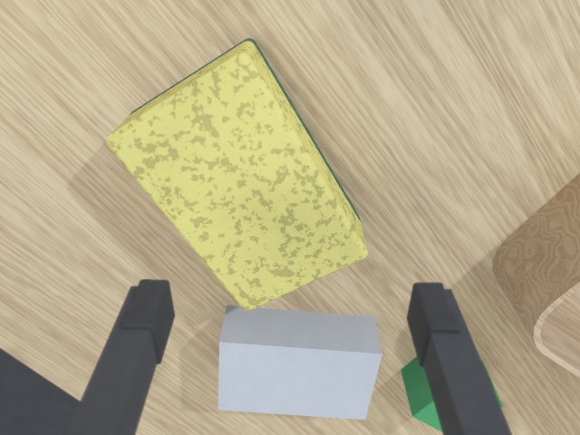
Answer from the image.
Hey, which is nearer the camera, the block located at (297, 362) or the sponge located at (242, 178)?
sponge

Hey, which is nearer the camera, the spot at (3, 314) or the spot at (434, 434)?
spot at (3, 314)

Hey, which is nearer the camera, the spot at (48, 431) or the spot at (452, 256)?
spot at (452, 256)

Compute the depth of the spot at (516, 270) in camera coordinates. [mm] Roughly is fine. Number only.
227

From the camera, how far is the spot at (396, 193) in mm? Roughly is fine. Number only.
231

